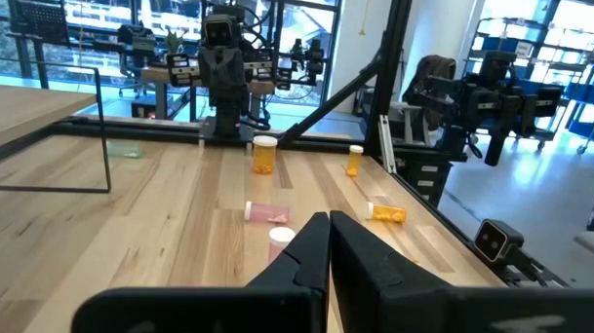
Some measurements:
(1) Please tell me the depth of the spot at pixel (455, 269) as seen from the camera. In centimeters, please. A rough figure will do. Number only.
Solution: 41
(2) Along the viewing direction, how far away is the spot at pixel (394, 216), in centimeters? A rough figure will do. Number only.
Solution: 50
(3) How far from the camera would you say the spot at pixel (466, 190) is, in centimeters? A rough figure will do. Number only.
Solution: 299
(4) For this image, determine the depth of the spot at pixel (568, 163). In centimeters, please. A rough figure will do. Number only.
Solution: 428
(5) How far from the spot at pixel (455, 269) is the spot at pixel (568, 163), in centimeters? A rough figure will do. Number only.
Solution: 524
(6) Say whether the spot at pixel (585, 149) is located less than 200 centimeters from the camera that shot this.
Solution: no
